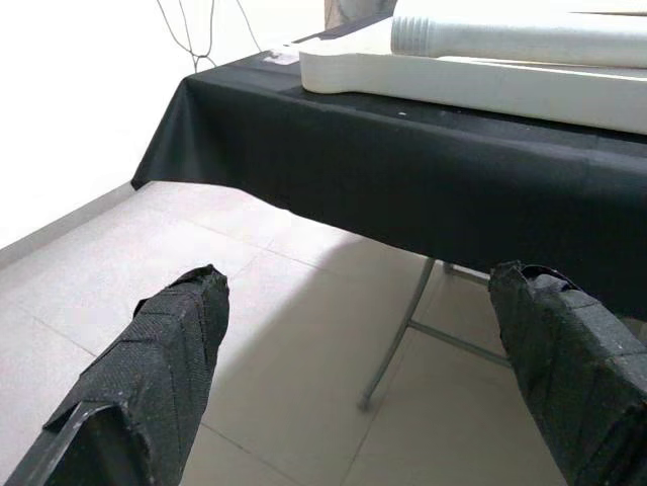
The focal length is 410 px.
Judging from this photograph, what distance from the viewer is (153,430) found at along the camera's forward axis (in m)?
0.065

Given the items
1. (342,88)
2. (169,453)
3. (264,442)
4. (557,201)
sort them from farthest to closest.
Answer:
1. (264,442)
2. (342,88)
3. (557,201)
4. (169,453)

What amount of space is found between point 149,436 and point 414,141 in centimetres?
29.2

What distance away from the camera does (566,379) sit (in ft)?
0.239

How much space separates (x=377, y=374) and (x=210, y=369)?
86.9cm

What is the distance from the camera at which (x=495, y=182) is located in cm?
29.2

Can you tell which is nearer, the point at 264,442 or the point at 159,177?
the point at 159,177

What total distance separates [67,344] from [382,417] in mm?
813

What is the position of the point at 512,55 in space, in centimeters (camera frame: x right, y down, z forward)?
(14.2, -14.2, 31.1)

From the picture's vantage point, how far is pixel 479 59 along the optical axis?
320 millimetres

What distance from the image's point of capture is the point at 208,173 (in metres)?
0.457

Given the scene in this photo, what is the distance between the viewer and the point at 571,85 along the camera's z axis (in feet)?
0.963

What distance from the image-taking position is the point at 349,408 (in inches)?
35.21

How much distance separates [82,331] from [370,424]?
785 mm

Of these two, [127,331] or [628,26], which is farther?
[628,26]

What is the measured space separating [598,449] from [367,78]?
35.0cm

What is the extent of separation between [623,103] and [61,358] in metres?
1.198

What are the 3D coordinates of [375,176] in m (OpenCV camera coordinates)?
(0.042, -0.054, 0.344)

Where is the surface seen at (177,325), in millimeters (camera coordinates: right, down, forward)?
(-27, 15, 74)

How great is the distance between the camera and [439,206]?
320 mm

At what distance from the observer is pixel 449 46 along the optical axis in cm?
32.3

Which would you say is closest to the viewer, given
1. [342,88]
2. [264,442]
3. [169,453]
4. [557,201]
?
[169,453]

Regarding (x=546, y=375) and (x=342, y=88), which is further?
(x=342, y=88)
